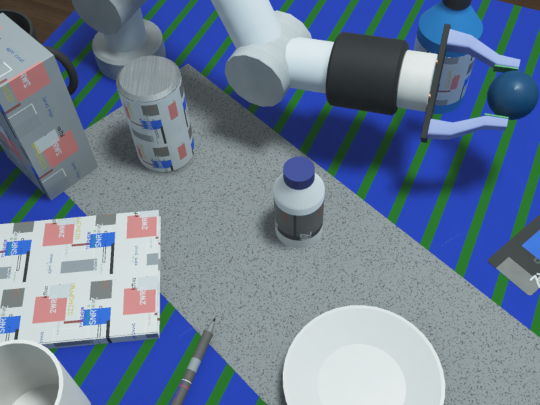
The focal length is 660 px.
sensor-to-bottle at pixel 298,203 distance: 0.63 m.
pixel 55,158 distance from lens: 0.71 m.
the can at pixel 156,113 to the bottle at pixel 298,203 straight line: 0.17 m.
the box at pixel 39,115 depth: 0.65 m.
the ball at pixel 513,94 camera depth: 0.61 m.
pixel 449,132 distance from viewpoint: 0.63 m.
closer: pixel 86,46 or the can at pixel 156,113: The can at pixel 156,113.
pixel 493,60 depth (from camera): 0.63 m.
